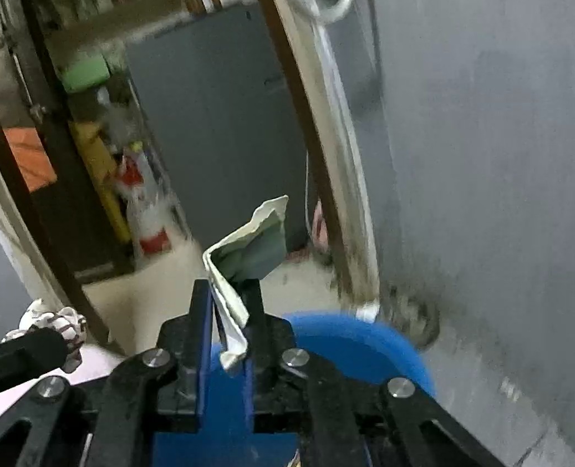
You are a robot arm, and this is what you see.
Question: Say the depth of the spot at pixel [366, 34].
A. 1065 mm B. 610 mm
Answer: B.

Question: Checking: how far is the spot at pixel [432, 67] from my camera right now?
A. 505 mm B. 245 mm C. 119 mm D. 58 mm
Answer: A.

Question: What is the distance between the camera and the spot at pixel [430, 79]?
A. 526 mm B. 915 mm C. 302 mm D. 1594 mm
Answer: A.

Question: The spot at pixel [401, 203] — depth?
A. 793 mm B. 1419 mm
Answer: A.

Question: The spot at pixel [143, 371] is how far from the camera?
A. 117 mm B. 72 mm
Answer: B.

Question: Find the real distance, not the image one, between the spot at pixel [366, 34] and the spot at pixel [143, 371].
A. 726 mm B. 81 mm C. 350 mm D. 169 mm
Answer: A.

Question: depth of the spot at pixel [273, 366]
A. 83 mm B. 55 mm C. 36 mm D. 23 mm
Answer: A.

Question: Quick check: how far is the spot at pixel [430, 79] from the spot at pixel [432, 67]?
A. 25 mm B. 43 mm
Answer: A.

